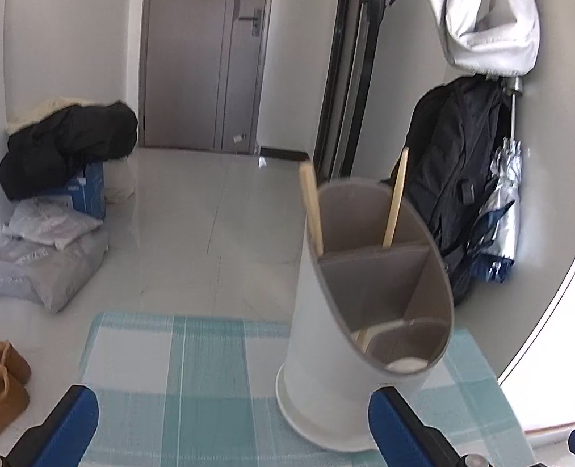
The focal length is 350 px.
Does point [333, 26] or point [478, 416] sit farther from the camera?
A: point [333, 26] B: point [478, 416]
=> A
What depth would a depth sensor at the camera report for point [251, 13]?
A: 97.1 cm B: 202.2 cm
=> B
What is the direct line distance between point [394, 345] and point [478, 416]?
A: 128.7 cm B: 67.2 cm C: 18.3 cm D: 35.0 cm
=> C
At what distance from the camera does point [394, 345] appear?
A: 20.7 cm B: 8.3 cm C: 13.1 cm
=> A
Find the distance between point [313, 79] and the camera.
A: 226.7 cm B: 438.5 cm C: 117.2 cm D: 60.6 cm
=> A
